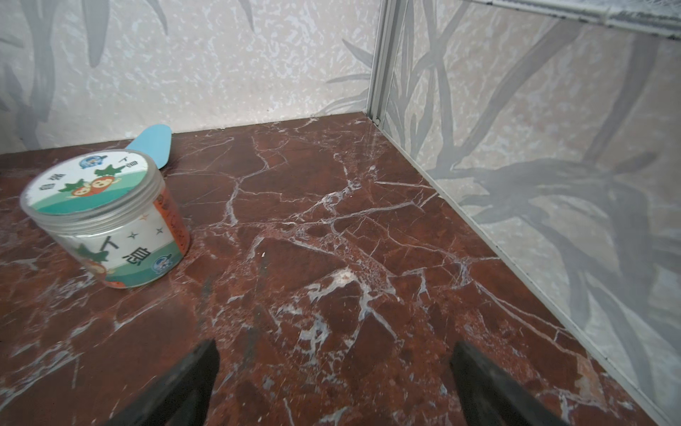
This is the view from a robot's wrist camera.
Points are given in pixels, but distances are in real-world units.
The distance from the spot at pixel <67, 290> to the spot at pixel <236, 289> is 15.0 cm.
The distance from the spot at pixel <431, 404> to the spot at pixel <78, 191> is 29.9 cm.
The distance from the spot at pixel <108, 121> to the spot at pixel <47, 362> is 36.8 cm.
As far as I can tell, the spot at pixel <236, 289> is 22.6 cm from the camera.
